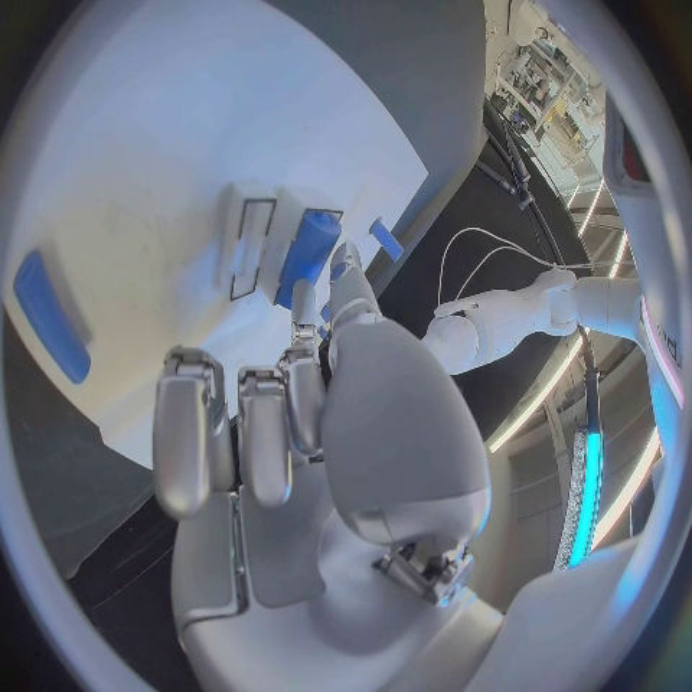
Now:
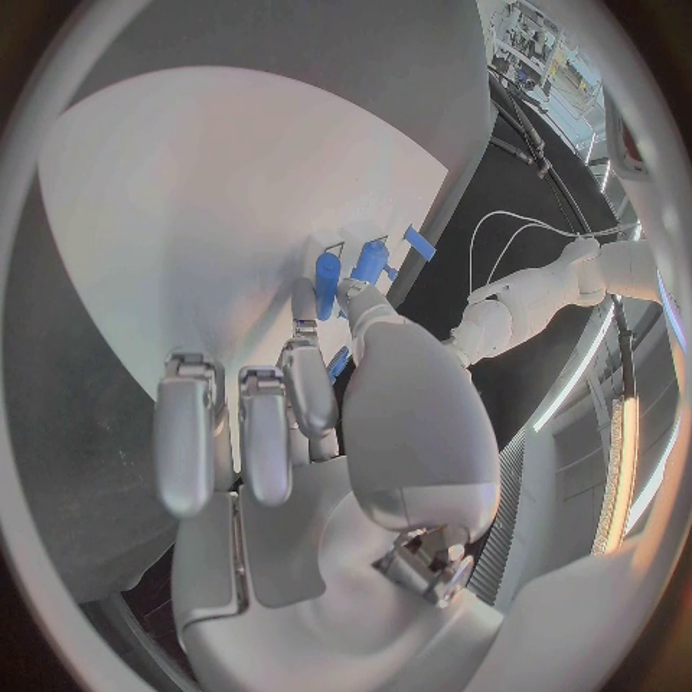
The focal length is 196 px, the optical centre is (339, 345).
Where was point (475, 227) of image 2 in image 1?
[449, 239]
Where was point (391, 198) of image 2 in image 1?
[357, 175]
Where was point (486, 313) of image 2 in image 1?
[452, 329]
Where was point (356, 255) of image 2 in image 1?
[301, 227]
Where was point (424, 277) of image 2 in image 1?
[393, 286]
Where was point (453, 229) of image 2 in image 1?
[427, 243]
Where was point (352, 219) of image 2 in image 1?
[302, 184]
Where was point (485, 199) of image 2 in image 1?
[463, 219]
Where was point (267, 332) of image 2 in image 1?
[184, 304]
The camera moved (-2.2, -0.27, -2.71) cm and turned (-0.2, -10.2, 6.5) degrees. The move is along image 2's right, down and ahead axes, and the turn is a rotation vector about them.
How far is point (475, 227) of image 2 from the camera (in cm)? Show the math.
In image 1: (449, 239)
Lens distortion: too large to triangulate
Depth by eye ≈ 53.4 cm
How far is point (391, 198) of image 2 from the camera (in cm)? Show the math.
In image 1: (357, 175)
Lens distortion: too large to triangulate
Depth by eye ≈ 15.4 cm
